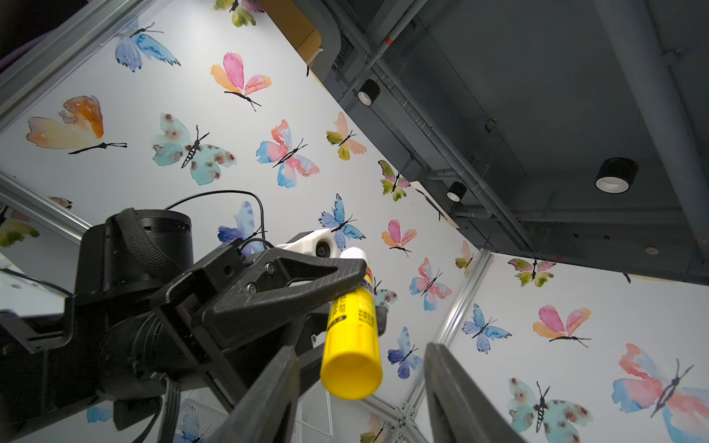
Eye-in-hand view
Prompt: In the wrist camera image, what side-to-side and up-down translation aligns the tool tip with the glue stick?
Response: 2 mm to the left and 8 mm up to line up with the glue stick.

